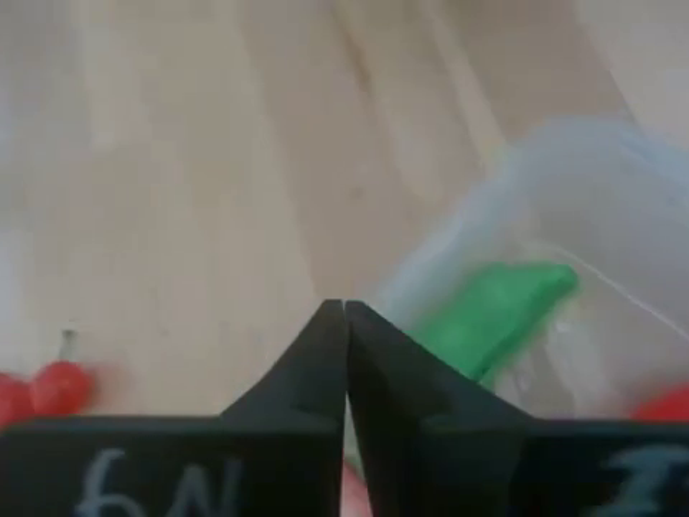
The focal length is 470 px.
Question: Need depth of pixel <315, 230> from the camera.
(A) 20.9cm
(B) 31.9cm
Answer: A

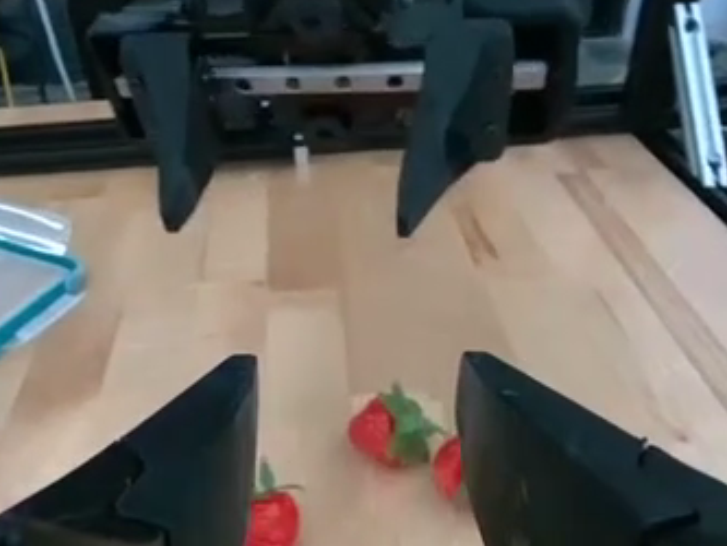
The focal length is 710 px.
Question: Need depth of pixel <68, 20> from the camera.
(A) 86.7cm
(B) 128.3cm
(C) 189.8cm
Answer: A

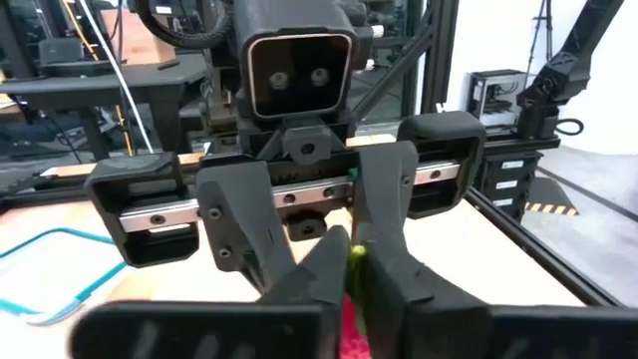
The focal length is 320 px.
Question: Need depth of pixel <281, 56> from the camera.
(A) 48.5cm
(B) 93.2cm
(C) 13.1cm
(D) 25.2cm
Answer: C

